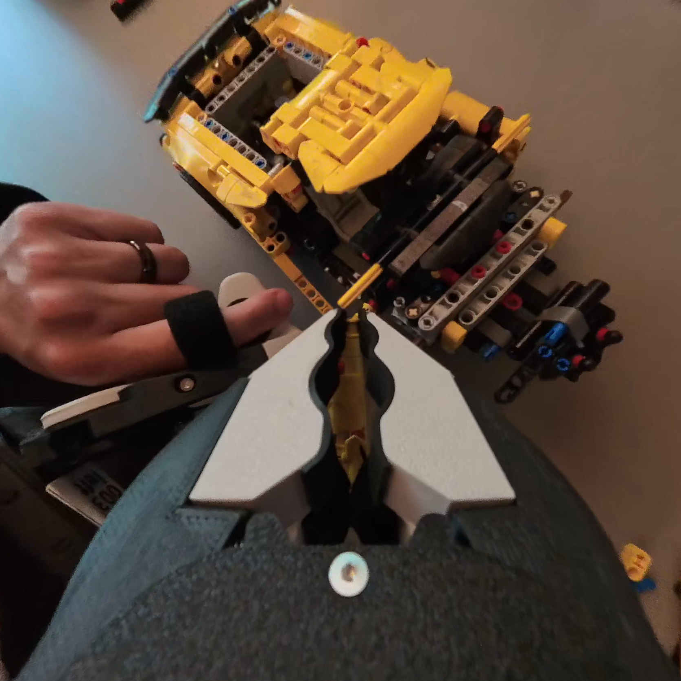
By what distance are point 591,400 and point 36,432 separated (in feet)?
0.890

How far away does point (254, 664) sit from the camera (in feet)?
0.134

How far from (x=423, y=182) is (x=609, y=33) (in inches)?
7.40

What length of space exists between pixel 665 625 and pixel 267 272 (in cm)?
29.9

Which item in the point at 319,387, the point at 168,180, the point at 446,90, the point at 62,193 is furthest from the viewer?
the point at 62,193

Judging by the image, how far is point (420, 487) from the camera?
0.065 meters

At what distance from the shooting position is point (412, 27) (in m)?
0.231

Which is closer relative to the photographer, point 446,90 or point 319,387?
point 319,387

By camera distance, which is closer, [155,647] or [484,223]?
[155,647]

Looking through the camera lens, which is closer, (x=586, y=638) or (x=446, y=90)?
(x=586, y=638)

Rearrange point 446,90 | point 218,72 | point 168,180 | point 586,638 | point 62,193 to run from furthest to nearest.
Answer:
point 62,193
point 168,180
point 218,72
point 446,90
point 586,638

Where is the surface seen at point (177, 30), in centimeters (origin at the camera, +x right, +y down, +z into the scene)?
(-13.2, -25.2, 28.1)

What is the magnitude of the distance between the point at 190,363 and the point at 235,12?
19.1 cm

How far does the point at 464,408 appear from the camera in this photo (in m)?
0.083

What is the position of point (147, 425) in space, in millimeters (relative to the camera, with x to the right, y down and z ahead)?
(-81, 36, 142)

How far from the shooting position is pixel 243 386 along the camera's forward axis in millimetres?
93

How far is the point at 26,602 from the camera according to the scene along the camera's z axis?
285 mm

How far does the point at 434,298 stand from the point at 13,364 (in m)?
0.283

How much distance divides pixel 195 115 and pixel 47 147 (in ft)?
0.683

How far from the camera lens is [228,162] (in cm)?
16.7

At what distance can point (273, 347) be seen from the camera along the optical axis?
16.2 cm

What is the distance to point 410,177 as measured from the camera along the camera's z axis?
143 millimetres

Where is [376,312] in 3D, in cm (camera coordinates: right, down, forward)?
(1.9, -1.4, 16.2)
